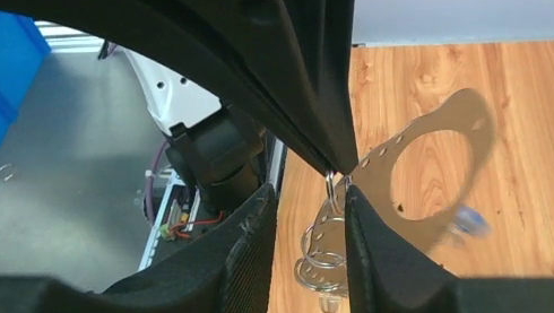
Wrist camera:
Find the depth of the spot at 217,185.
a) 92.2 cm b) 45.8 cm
b)
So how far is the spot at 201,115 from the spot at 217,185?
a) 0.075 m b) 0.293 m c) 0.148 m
a)
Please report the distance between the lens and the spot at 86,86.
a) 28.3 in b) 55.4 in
a)
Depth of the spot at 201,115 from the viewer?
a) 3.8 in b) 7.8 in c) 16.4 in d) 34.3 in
c)
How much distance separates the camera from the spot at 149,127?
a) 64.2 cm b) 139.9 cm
a)
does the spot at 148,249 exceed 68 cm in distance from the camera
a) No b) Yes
a)
